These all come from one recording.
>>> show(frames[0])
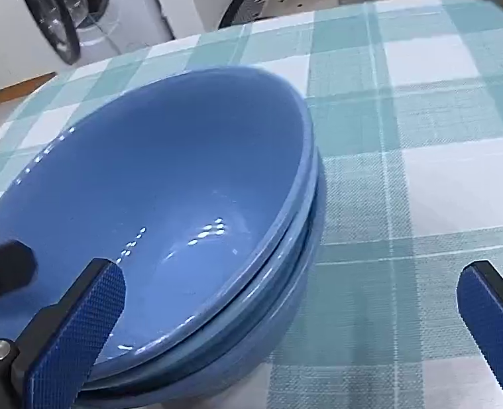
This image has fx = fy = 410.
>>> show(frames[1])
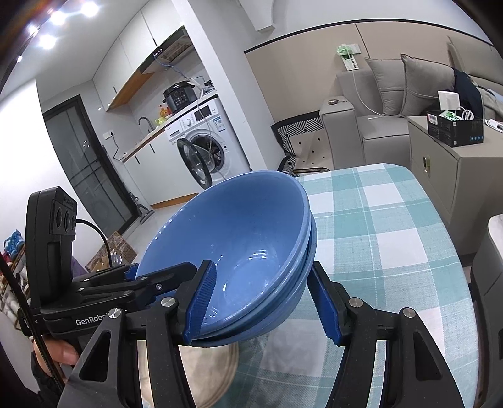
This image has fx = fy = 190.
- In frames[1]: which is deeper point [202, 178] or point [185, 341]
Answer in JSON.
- {"estimate": "point [202, 178]"}
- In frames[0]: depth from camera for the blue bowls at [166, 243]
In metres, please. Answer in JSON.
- {"estimate_m": 0.228}
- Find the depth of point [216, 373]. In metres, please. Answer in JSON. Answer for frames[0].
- {"estimate_m": 0.118}
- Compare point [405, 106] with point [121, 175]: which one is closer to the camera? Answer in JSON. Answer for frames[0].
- {"estimate": "point [121, 175]"}
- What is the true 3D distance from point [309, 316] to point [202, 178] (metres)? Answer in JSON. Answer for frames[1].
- {"estimate_m": 1.483}
